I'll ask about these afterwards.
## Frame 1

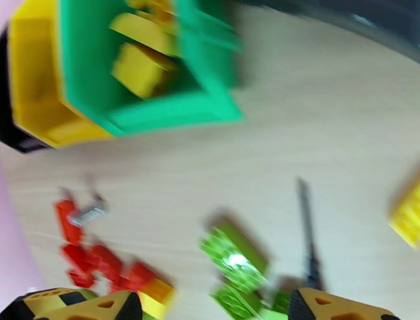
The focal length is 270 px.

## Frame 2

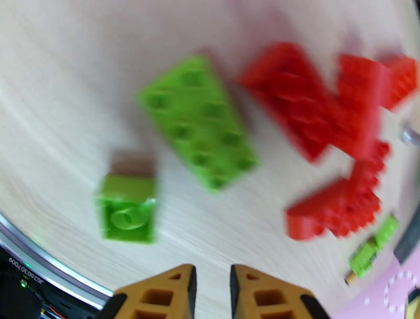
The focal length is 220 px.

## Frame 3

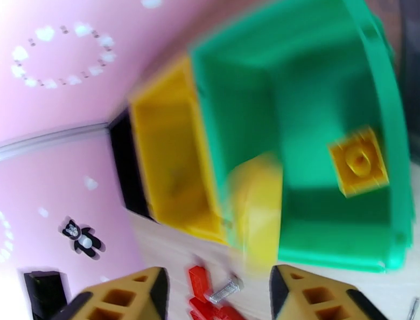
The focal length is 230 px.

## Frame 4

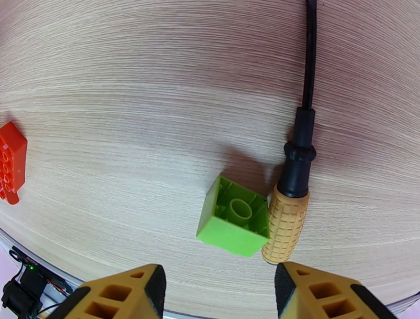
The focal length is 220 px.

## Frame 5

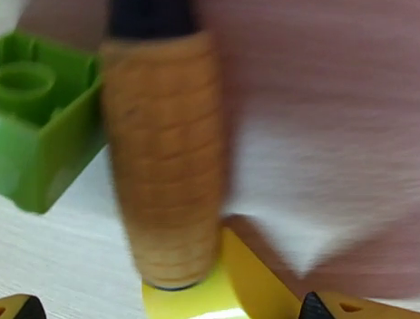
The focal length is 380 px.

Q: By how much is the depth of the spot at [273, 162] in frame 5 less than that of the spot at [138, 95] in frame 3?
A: 145 millimeters
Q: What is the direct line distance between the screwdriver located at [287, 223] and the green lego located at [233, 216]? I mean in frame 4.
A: 29 millimeters
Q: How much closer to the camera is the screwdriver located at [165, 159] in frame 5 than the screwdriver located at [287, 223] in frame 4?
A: 41 millimeters
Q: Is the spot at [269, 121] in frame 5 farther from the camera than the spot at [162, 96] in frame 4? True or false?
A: false
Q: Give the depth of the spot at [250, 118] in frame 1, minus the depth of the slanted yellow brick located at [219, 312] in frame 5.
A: 123 millimeters
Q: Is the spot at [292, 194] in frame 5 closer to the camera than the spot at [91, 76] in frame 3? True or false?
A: true
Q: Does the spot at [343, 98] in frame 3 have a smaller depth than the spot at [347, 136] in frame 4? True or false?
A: false
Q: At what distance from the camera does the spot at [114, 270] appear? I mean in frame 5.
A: 119 millimeters
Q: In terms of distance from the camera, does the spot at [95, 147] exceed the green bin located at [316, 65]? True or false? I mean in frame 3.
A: true
